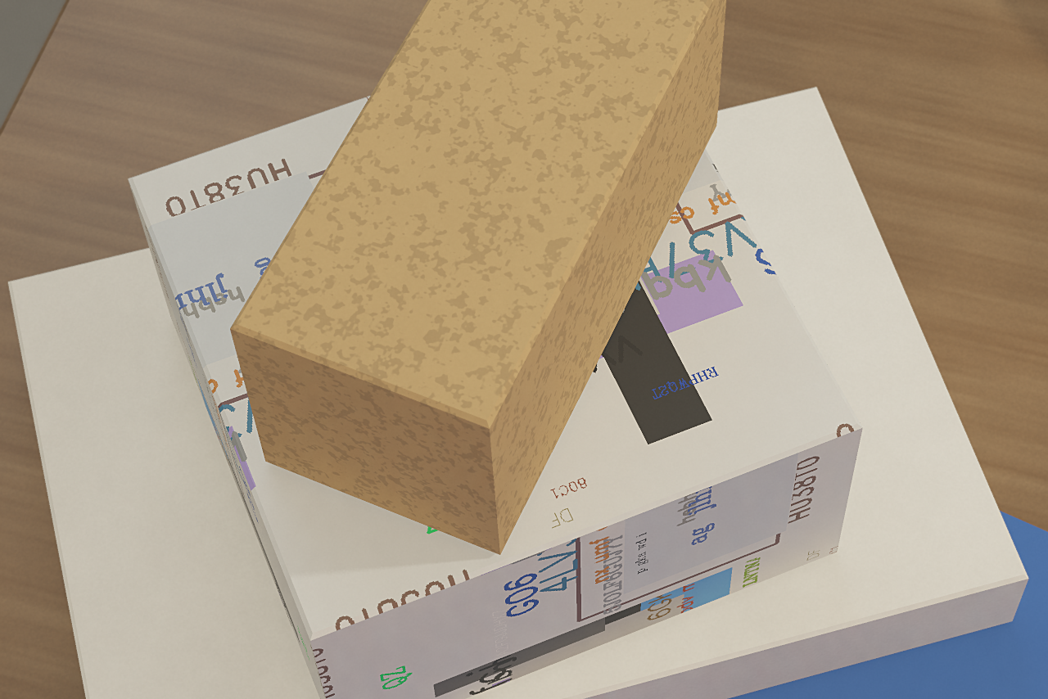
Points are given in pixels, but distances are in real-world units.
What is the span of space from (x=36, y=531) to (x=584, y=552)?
14.1 cm

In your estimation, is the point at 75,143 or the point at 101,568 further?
the point at 75,143

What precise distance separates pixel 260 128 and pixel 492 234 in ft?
0.584

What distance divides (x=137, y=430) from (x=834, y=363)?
0.144 m

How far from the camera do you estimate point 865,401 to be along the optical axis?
463 mm

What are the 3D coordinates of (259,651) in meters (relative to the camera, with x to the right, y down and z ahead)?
(-0.051, 0.059, 0.438)

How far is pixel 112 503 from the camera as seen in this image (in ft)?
1.495

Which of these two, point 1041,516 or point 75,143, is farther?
point 75,143

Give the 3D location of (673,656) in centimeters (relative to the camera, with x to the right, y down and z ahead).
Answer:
(2.9, 5.9, 43.5)

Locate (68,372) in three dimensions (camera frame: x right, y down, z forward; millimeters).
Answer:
(-95, 5, 472)

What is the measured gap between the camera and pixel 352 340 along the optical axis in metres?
0.358

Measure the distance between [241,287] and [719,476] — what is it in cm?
9.6

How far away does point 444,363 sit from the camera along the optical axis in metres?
0.356

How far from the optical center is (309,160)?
43.4cm

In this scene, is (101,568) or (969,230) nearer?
(101,568)

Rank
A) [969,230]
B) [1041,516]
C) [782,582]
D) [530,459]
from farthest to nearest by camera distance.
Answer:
1. [969,230]
2. [1041,516]
3. [782,582]
4. [530,459]

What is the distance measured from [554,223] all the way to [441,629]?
8.0cm

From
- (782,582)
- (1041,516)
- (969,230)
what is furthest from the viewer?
(969,230)

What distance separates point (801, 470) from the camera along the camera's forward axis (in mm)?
406

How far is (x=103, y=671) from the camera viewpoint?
43.7cm

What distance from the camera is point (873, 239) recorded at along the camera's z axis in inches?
19.03

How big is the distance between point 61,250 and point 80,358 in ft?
0.170

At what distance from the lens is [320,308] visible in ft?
1.186
